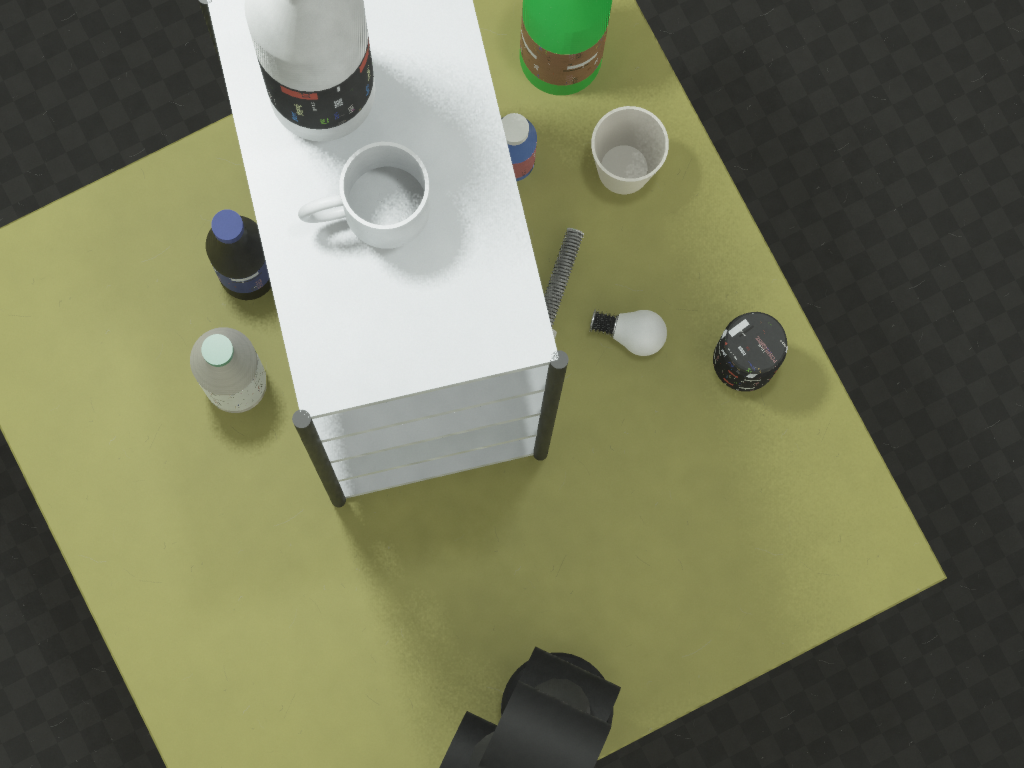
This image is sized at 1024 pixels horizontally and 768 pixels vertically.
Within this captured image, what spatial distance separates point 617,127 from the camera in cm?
270.4

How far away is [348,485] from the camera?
2688mm

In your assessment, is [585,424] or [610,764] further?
[610,764]

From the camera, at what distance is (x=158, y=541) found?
2.69 metres

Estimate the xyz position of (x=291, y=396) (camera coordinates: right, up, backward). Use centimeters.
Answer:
(-22.9, -1.3, -271.7)

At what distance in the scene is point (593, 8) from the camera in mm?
2527

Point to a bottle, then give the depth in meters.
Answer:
[228,370], 2.548 meters

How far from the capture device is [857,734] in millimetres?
3346

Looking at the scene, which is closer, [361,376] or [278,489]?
[361,376]

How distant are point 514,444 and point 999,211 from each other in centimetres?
103.4

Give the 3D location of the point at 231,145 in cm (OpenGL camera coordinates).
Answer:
(-29.6, 25.1, -275.8)

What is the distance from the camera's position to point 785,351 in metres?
2.62

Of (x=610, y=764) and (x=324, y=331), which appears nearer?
(x=324, y=331)

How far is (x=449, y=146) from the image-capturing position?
2152mm

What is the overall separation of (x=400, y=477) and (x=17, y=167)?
1.00m

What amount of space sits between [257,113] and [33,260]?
657 millimetres

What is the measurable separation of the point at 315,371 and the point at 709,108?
57.39 inches

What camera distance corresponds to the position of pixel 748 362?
261.2 cm
